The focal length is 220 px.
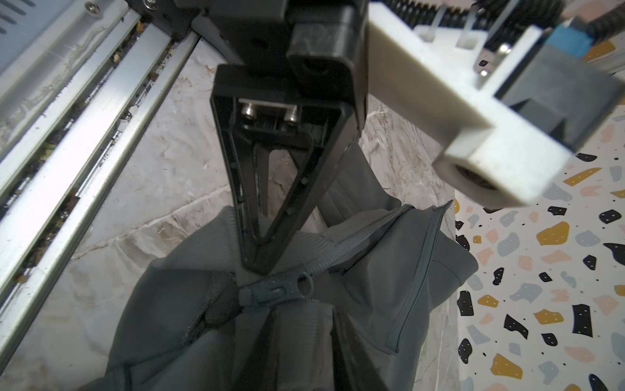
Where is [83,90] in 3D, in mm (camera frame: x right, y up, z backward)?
(-199, 86, -193)

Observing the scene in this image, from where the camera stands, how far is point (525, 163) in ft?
0.231

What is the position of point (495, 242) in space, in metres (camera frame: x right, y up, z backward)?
(0.489, -0.120, -0.568)

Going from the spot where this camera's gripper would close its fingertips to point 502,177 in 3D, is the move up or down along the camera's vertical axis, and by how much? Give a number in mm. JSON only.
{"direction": "up", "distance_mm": 55}

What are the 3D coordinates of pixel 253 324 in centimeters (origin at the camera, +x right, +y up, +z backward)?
(-2.4, -5.4, -9.6)

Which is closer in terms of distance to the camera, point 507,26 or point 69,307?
point 507,26

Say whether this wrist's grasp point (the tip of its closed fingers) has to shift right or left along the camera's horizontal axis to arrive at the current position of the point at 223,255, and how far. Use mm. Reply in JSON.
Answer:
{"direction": "left", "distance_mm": 42}

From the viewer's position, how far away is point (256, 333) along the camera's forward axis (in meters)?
0.094

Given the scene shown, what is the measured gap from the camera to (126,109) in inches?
8.27

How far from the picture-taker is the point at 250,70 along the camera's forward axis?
0.090m

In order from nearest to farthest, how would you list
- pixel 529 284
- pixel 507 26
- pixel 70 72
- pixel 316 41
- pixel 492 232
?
1. pixel 316 41
2. pixel 507 26
3. pixel 70 72
4. pixel 529 284
5. pixel 492 232

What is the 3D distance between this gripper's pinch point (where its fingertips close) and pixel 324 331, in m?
0.012

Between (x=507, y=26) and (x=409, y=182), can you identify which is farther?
(x=409, y=182)

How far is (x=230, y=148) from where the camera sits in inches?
4.02

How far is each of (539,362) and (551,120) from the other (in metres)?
0.638

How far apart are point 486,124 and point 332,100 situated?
53mm

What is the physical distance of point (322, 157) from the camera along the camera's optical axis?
0.285ft

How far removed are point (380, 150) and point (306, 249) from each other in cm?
39.7

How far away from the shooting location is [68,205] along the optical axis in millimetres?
176

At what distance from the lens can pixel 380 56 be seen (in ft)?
0.291

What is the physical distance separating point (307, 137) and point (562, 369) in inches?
26.68

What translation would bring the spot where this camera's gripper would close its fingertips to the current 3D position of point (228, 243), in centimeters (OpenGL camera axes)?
(-3.9, 2.7, -1.7)

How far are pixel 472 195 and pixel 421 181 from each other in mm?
492

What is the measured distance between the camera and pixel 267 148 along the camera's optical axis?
126 mm

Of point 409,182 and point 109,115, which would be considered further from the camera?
point 409,182

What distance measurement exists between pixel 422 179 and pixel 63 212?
24.06 inches

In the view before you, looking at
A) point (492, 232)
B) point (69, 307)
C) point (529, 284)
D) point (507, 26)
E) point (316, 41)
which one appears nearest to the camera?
point (316, 41)
